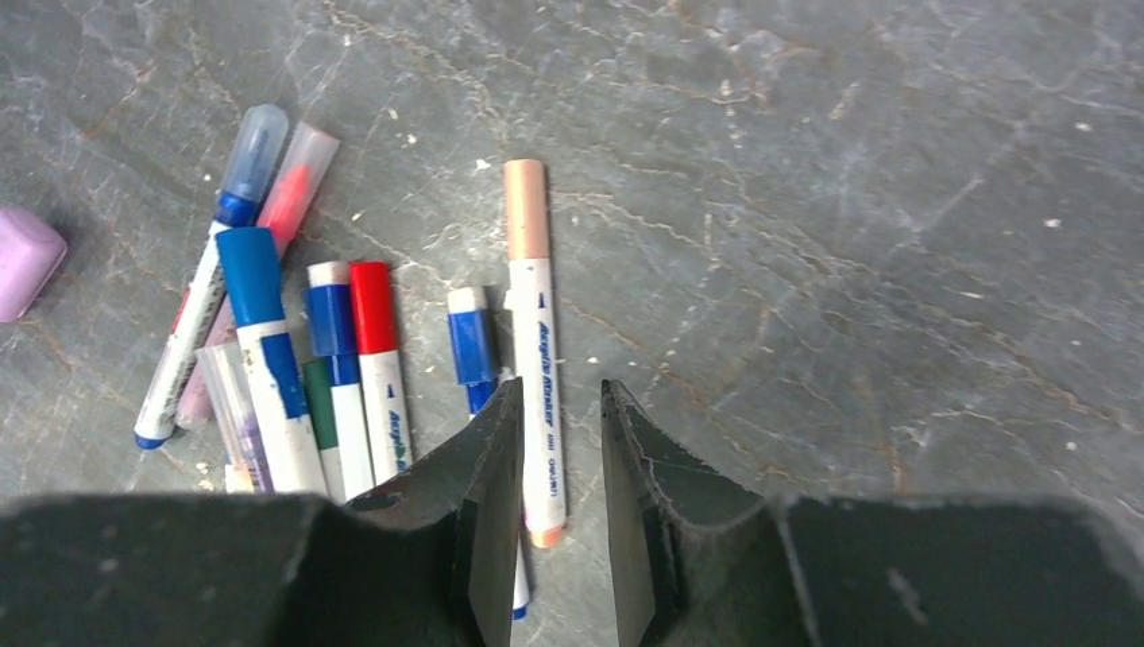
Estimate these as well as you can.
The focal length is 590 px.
how long the blue cap located at column 251, row 272 in real life
Measure in metres. No need to be exact. -> about 0.03 m
So how far away from us is the white pen located at column 263, row 121 in this picture in metres? No need to be exact. -> about 0.19 m
